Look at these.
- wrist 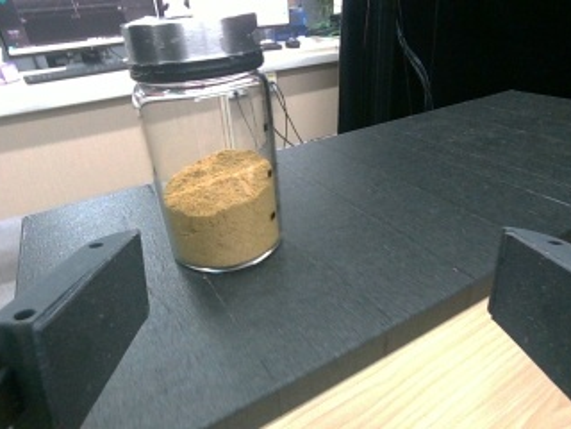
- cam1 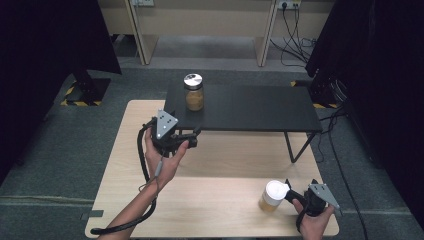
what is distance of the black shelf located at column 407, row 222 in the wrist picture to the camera Approx. 23.1cm
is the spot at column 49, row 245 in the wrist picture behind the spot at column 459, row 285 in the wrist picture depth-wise Yes
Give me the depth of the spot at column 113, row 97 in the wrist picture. Approx. 144.2cm
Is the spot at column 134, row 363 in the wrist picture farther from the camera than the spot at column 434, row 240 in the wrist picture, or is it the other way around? The spot at column 434, row 240 in the wrist picture
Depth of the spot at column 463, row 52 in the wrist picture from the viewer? Approx. 121.7cm
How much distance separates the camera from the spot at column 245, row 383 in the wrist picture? Approx. 14.2cm
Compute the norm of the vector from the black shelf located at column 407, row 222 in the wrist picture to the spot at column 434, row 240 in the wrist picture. Approx. 2.2cm
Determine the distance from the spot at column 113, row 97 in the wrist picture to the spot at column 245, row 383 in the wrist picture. Approx. 152.6cm
